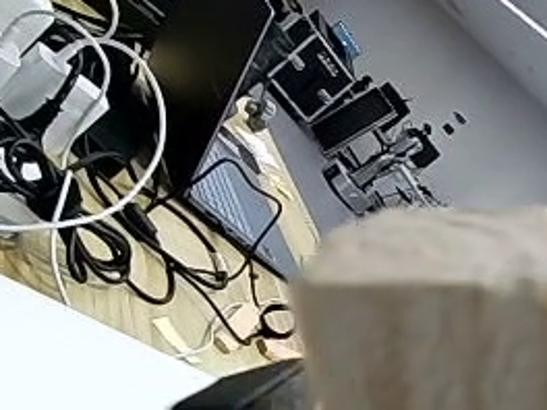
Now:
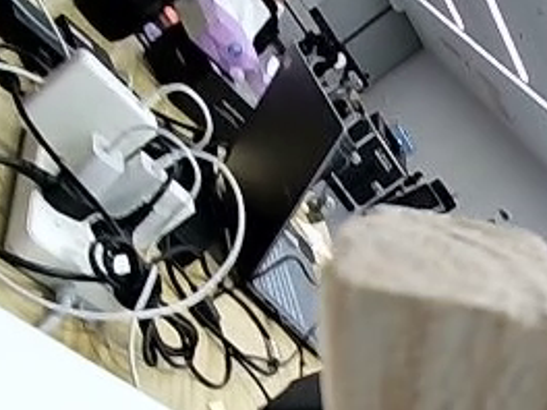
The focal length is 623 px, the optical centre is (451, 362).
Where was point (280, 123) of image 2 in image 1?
[204, 17]
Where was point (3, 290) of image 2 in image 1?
out of view
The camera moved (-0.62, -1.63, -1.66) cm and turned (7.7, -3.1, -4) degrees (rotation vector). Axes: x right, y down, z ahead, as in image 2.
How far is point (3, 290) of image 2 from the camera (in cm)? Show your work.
Match in image 1: out of view, so can't triangulate
Depth ≈ 42.0 cm
